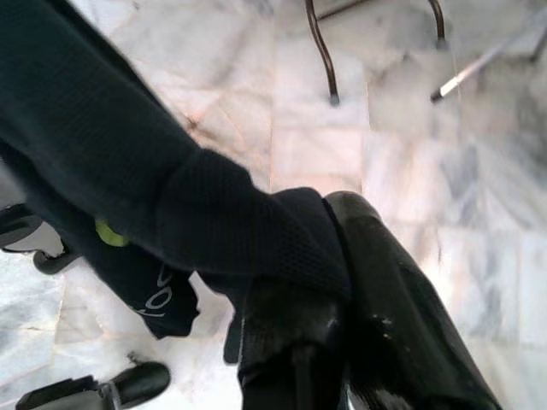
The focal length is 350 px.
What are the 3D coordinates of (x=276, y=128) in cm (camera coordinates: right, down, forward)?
(0.8, -19.9, 95.7)

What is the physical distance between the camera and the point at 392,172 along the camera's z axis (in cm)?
95.1

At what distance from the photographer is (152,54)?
0.986 m

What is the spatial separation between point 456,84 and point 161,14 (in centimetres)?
89.8

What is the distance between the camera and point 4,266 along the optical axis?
758 millimetres

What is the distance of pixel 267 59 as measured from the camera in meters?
1.029

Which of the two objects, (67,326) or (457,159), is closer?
(67,326)

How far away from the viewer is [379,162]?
37.67 inches

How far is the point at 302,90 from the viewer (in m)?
1.007

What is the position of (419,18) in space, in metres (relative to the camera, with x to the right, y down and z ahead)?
(0.493, -0.617, 1.164)

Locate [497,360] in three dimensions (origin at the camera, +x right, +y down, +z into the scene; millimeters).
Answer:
(542, 388, 834)

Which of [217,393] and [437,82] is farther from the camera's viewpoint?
[437,82]

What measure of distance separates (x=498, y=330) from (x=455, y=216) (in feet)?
0.983

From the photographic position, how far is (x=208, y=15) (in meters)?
1.056

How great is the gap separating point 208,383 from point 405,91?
3.124 ft

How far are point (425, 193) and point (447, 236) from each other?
12.6 centimetres

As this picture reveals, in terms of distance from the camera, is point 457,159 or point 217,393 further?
point 457,159

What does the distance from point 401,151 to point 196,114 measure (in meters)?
0.581

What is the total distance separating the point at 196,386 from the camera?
0.720 metres

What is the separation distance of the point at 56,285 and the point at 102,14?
30.54 inches

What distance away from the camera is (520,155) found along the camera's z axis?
1.013 m
